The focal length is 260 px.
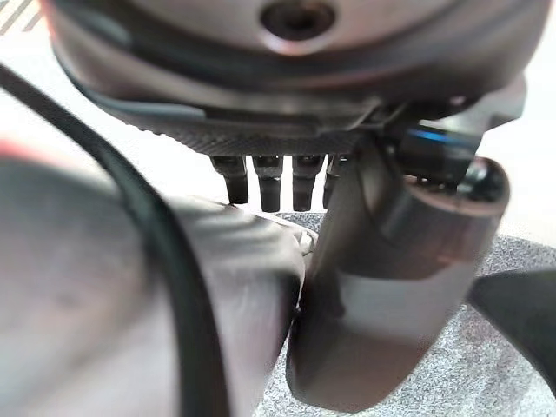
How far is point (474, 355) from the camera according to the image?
498 millimetres

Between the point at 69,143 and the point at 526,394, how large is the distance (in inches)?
29.88

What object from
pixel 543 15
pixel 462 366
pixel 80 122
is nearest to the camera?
pixel 543 15

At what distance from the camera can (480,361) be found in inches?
19.61

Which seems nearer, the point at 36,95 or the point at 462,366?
the point at 36,95

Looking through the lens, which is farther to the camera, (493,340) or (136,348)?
(493,340)

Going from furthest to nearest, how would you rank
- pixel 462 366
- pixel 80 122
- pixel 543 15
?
pixel 462 366, pixel 80 122, pixel 543 15

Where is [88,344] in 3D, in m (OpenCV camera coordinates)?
(-0.033, 0.020, 0.042)

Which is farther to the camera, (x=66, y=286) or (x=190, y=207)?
(x=190, y=207)

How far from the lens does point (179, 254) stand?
0.06 metres

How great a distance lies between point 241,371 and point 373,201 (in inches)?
2.16

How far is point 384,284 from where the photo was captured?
0.06 m

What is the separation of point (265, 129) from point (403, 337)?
0.214 ft

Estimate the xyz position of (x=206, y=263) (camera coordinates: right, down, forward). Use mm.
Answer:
(-22, 11, 67)

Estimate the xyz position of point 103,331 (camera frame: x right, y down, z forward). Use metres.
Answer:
(-0.031, 0.019, 0.044)

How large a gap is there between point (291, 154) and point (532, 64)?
0.73m

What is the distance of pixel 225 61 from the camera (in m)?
0.05

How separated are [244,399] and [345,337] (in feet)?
0.11

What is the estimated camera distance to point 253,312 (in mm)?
76

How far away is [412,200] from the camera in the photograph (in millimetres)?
56

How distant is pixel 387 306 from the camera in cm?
6.6

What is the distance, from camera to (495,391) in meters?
0.50
